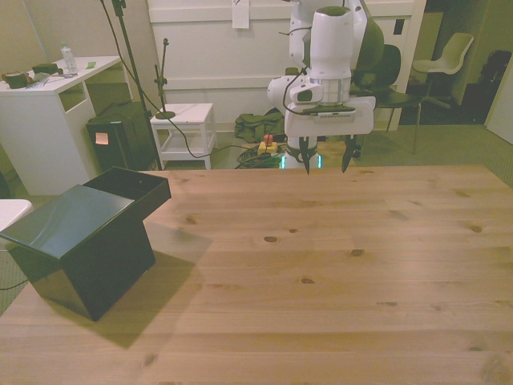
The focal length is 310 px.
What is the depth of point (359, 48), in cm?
67.9
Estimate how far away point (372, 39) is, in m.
0.67
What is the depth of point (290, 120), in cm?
69.0
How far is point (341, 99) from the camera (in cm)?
65.0
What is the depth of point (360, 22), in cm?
70.8
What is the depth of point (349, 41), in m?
0.61
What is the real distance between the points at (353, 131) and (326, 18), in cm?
23.5
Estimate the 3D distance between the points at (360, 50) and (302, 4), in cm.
25.4
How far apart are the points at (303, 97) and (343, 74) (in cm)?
9.0
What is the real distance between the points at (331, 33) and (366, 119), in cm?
19.9
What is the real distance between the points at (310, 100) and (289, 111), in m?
0.05
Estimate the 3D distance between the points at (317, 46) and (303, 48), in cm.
7.0
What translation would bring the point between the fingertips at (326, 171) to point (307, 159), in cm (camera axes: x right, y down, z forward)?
-5.1, -2.7, -2.6
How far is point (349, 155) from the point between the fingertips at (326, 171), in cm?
6.6
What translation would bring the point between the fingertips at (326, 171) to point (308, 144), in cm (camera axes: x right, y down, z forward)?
-5.2, -5.8, -4.2
